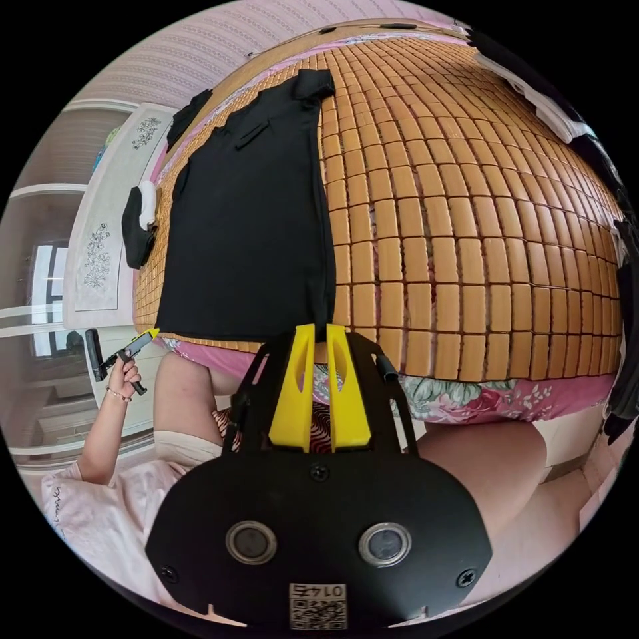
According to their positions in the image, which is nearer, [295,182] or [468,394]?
[468,394]

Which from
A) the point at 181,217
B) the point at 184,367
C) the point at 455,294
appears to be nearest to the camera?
the point at 455,294

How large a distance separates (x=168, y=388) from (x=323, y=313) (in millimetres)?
429

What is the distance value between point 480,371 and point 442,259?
0.087 metres

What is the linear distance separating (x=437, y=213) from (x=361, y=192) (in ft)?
0.220

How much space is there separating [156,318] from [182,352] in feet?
0.545

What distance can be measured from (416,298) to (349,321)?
5.6 cm

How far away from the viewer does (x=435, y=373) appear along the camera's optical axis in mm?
122

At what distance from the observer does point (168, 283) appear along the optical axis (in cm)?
31.4

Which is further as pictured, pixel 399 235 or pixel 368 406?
pixel 399 235

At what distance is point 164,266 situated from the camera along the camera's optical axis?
0.365 m

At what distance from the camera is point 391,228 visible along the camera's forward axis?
0.424 ft

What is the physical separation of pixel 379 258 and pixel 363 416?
0.117m

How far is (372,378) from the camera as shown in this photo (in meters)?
0.080

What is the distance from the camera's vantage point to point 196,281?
0.831 ft

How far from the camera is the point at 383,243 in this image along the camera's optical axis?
0.134 meters

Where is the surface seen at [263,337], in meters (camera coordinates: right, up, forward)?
(-0.061, -0.011, 0.192)

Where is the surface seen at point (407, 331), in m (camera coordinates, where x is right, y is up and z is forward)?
(0.065, -0.003, 0.131)

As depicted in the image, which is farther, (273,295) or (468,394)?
(273,295)

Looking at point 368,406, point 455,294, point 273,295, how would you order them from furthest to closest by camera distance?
point 273,295 > point 455,294 > point 368,406

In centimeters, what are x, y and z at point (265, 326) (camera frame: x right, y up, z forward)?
(-5.7, 0.0, 18.8)

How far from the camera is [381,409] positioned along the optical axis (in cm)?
6.7

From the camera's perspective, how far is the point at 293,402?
0.071m
